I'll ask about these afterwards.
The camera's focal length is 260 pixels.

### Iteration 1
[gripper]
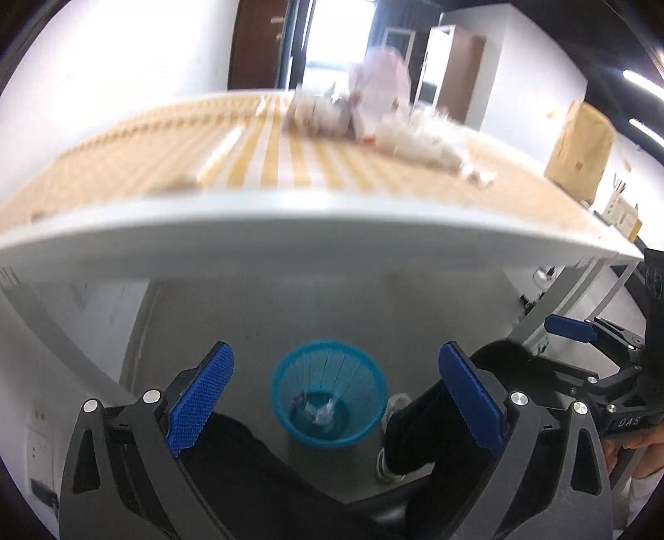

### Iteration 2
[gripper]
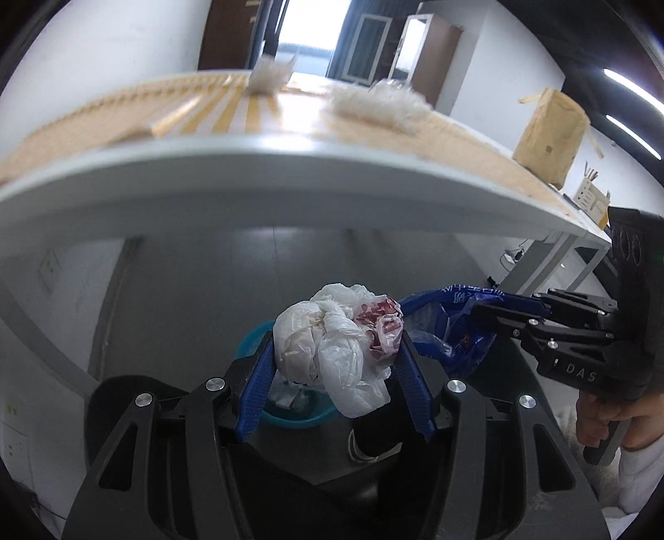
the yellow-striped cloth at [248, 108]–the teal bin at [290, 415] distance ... 26 inches
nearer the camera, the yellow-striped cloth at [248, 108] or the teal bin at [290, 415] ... The yellow-striped cloth
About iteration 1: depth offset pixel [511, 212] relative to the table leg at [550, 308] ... -10 inches
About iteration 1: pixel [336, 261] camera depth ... 6 inches
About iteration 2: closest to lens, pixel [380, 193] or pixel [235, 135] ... Pixel [235, 135]
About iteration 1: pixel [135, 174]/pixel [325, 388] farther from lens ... Pixel [325, 388]
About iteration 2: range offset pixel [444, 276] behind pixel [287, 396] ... 27 inches
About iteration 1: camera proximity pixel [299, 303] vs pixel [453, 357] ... Pixel [453, 357]
